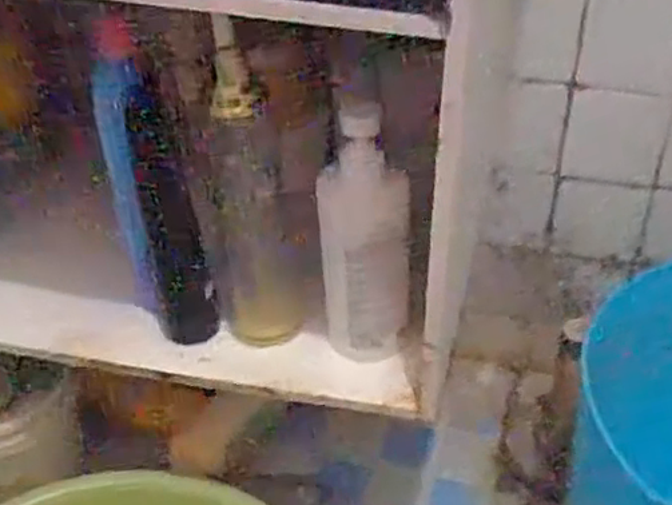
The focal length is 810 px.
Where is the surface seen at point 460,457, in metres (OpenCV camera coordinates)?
(0.154, 0.253, 0.976)

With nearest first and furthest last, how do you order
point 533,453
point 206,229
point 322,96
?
point 322,96 < point 206,229 < point 533,453

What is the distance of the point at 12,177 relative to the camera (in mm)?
760

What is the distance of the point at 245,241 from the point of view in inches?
25.12

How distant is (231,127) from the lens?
1.940ft

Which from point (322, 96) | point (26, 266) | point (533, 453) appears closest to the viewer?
point (322, 96)

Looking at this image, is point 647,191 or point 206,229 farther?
point 647,191

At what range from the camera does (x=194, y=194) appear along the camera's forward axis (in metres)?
0.625

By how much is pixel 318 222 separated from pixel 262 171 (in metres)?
0.054

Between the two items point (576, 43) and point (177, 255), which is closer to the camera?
point (177, 255)

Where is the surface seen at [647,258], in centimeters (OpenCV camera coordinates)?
(37.7, 0.7, 97.1)

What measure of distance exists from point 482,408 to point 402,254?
475 mm

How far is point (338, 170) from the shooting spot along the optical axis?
58.9 cm

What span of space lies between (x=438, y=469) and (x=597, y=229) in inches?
13.77

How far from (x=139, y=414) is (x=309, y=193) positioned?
1.409 feet

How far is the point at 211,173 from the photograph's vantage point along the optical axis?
0.613m

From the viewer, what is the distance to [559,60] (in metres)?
0.895

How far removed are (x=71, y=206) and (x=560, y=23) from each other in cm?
52.7

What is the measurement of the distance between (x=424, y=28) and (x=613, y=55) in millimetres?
511

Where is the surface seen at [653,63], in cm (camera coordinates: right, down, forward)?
(33.0, -19.3, 85.7)

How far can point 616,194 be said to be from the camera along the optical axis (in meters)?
0.950

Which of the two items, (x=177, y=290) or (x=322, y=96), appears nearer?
(x=322, y=96)

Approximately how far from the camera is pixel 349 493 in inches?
36.90
